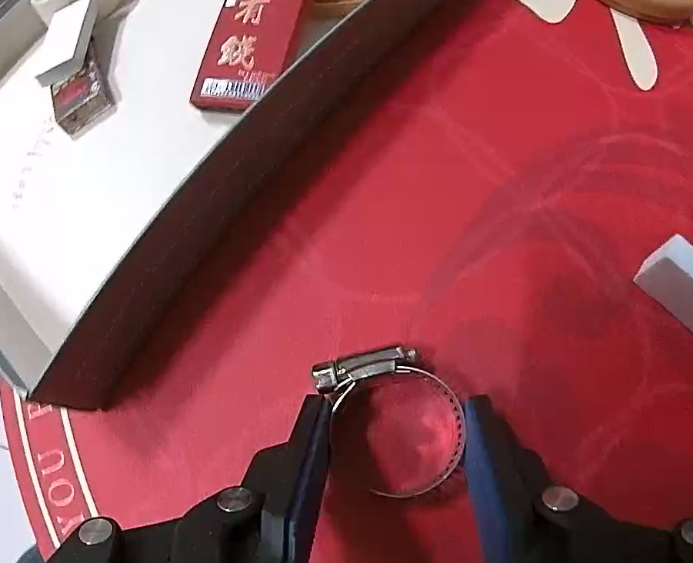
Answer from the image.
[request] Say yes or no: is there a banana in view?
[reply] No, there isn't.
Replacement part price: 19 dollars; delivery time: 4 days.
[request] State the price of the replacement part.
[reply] The replacement part costs 19 dollars.
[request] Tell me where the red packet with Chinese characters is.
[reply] It is inside the open box with the white interior.
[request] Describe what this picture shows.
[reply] A gripper's two dark jaws are around a metal hose clamp over a red surface, with a white-lined open box holding a few small items nearby.
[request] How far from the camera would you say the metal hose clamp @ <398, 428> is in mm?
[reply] 125 millimetres
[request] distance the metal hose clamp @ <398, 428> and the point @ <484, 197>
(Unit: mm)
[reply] 77 millimetres
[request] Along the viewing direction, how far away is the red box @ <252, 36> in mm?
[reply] 152 millimetres
